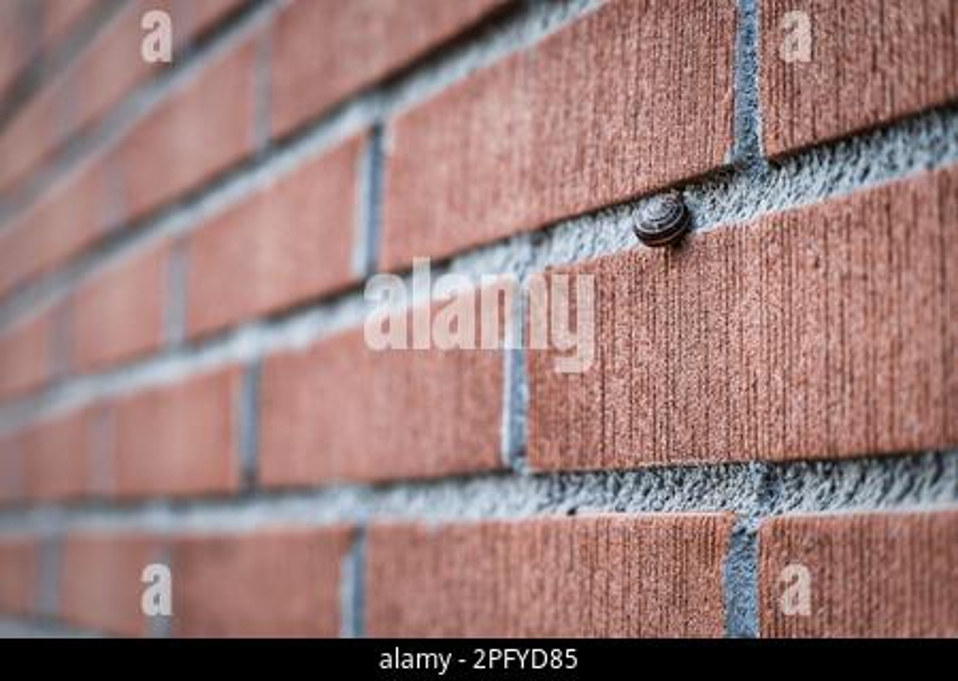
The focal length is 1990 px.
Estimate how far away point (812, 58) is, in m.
0.616
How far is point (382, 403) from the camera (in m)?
0.808
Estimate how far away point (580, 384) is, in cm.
69.4
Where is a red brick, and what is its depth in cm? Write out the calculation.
Location: (550, 579)
Edges: (367, 584), (720, 571)
Apparent size = sqrt((720 - 367)^2 + (584 - 571)^2) = 353 px
True size: about 12.5 cm
Distance from the camera = focal length * true size / apparent size = 1990 * 12.5 / 353 = 70.5 cm
